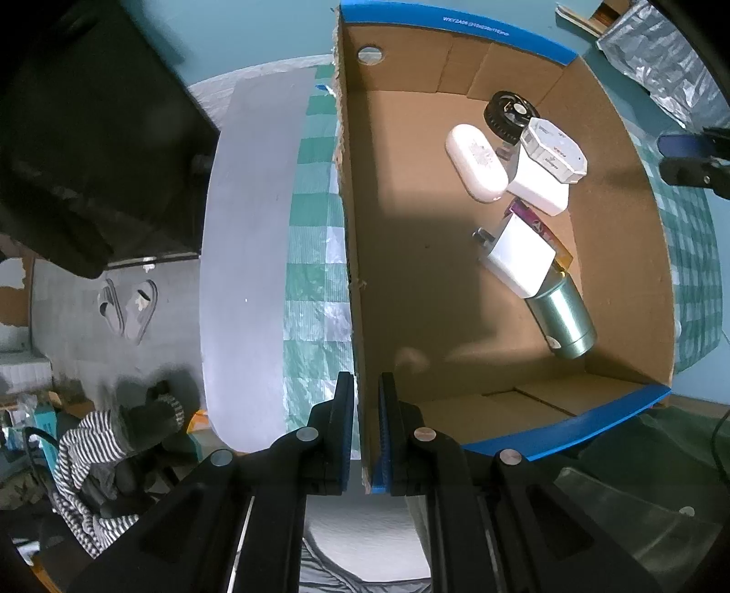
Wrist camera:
With the spot at 559,439 as zero, what's the depth of the spot at 375,375? Round it.
10 cm.
If I'm looking through this camera, how far away is the spot at 288,97? Round it.
22 cm.
Estimate depth: the spot at 251,314. Round it.
21 cm.
Distance between the spot at 251,314 and the spot at 375,375 please
Round it.
11 cm.
Work out whether the spot at 231,430 or the spot at 153,205 is the more distant one.
The spot at 153,205.
Estimate the distance between the camera and the spot at 282,158. Round it.
22 cm.
